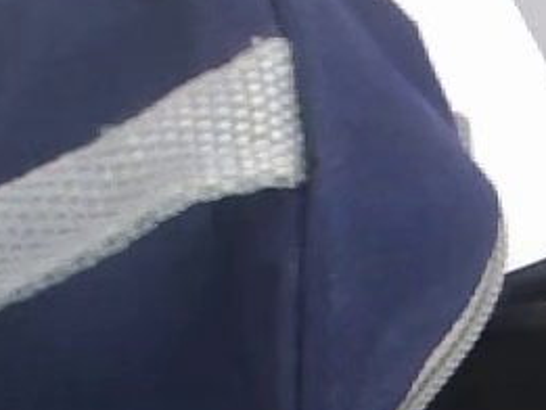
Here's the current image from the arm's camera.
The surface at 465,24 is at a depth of 74.2 cm.
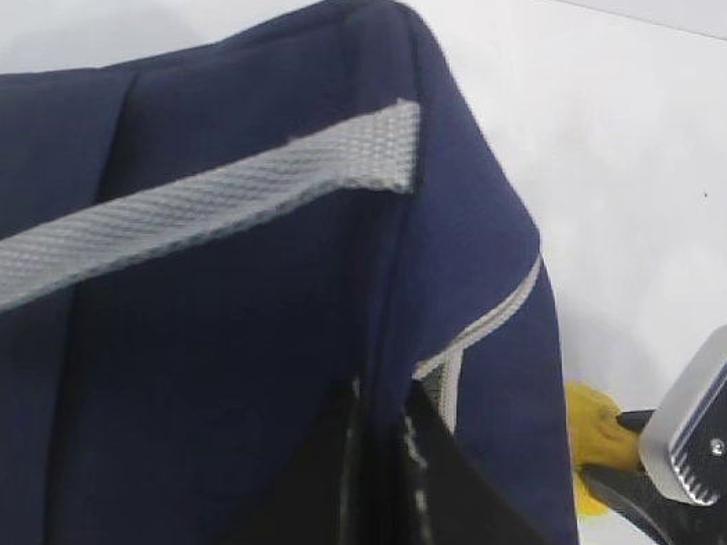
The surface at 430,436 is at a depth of 9.5 cm.
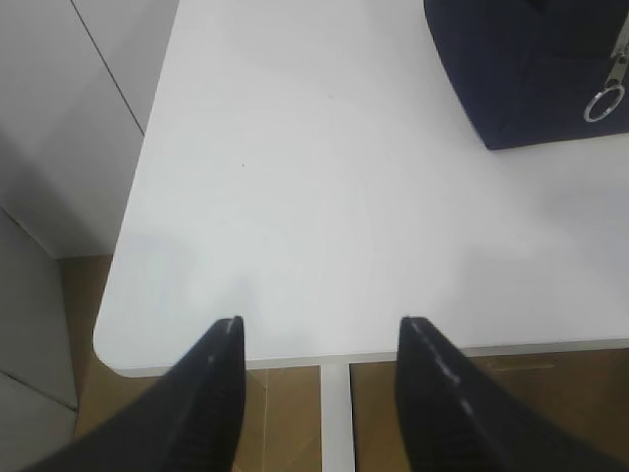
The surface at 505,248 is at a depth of 33.9 cm.
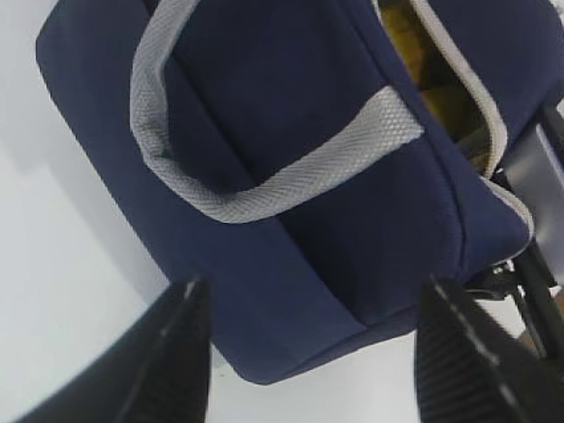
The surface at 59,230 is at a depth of 37.3 cm.
